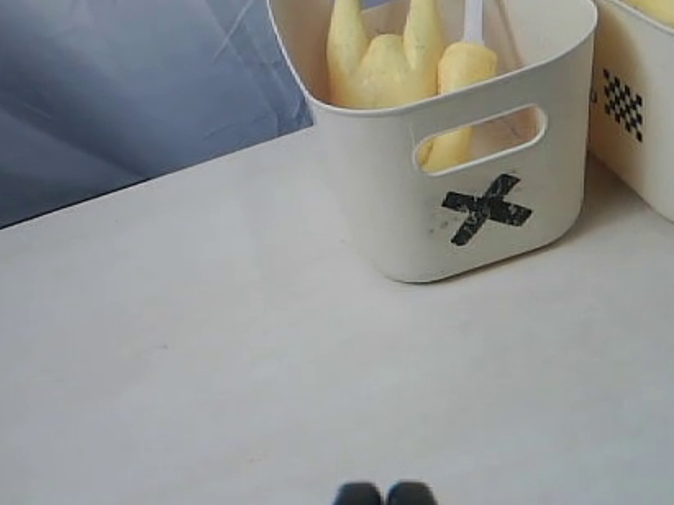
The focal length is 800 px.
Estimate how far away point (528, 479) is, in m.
0.428
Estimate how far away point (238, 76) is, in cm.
81.6
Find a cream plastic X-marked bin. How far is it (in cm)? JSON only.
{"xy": [422, 225], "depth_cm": 49.7}
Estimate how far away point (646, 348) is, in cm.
47.3
